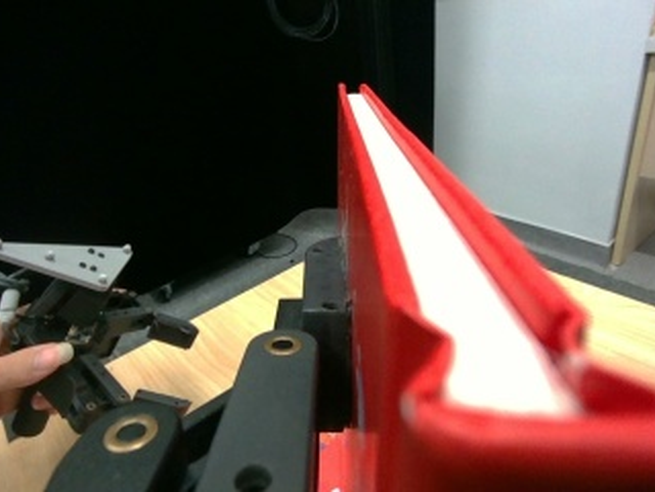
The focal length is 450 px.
| the spot at pixel (x=267, y=39) distance from viewpoint (m) | 1.43 |
| which nearer the spot at pixel (x=592, y=46) or the spot at pixel (x=551, y=150) | spot at pixel (x=592, y=46) |
| distance from camera to the spot at pixel (x=621, y=220) (m) | 1.41 |
| depth order the spot at pixel (x=494, y=206) vs the spot at pixel (x=132, y=56) - farther | spot at pixel (x=494, y=206) |
| the spot at pixel (x=50, y=56) range from camera (m) | 1.06 |
